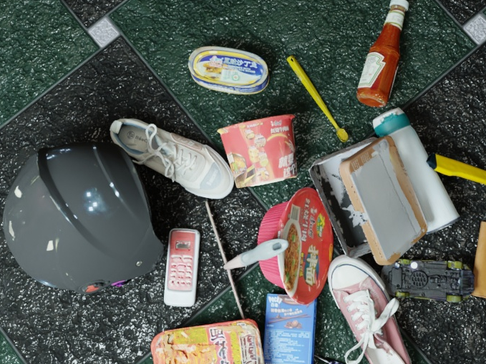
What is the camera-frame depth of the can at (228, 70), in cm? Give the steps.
Edge pixels: (188, 63), (269, 77)
True span across the view: about 15.0 cm
Span in pixels = sqrt((269 - 188)^2 + (77 - 63)^2) = 82 px
Focal length: about 660 px
Distance = focal length * true span / span in pixels = 660 * 15.0 / 82 = 120.7 cm
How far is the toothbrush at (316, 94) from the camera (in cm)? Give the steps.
Edge pixels: (289, 56), (346, 141)
True span across the view: about 18.9 cm
Span in pixels = sqrt((346 - 289)^2 + (141 - 56)^2) = 102 px
Distance = focal length * true span / span in pixels = 660 * 18.9 / 102 = 122.3 cm
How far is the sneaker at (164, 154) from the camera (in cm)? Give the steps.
Edge pixels: (114, 121), (233, 189)
True span across the view: about 24.2 cm
Span in pixels = sqrt((233 - 114)^2 + (189 - 121)^2) = 137 px
Distance = focal length * true span / span in pixels = 660 * 24.2 / 137 = 116.6 cm
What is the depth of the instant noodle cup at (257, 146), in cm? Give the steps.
Edge pixels: (218, 132), (294, 116)
True span across the view: about 13.6 cm
Span in pixels = sqrt((294 - 218)^2 + (132 - 116)^2) = 78 px
Distance = focal length * true span / span in pixels = 660 * 13.6 / 78 = 115.1 cm
